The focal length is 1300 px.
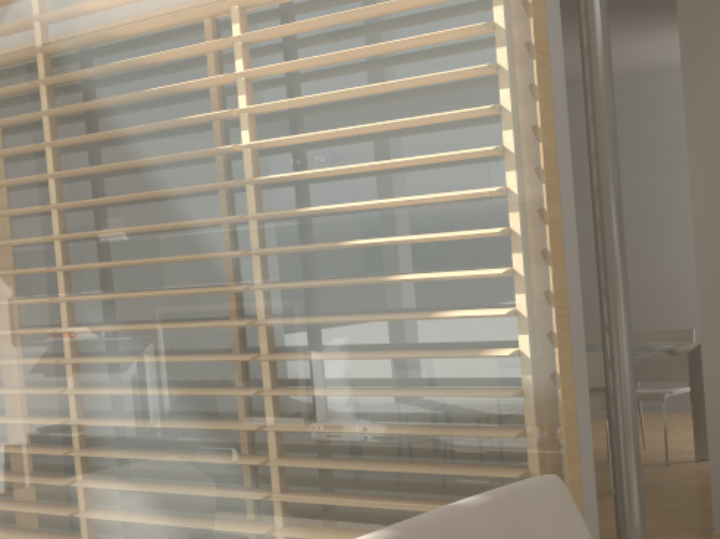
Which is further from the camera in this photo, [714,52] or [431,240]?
[714,52]

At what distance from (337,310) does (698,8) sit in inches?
109

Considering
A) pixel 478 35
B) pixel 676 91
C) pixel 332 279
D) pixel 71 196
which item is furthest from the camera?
pixel 676 91

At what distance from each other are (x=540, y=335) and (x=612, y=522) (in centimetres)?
211

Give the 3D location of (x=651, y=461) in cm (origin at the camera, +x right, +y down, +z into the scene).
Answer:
(185, 122, 812)

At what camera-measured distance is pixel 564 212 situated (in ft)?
16.3

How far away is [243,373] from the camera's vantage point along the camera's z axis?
366 cm

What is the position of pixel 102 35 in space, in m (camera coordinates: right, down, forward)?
(-0.64, -0.58, 3.36)

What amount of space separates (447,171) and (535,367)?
85 centimetres

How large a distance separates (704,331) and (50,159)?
11.7 feet

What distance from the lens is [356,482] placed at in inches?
157

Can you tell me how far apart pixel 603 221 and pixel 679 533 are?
6.06 feet

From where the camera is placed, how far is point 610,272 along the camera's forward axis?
16.9ft

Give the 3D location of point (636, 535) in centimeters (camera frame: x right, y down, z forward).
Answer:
(112, 108, 517)

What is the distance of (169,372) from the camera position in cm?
346

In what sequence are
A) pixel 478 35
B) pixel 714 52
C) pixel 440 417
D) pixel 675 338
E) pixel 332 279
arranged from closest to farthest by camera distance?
pixel 332 279 → pixel 440 417 → pixel 478 35 → pixel 714 52 → pixel 675 338

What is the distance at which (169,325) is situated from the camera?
137 inches

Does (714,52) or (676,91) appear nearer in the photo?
(714,52)

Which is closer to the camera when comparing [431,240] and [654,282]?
[431,240]

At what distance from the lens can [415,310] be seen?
13.9 ft

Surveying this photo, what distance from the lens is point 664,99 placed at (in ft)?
33.1

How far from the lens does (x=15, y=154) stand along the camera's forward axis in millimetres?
3157

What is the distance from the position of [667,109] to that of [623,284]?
17.3ft
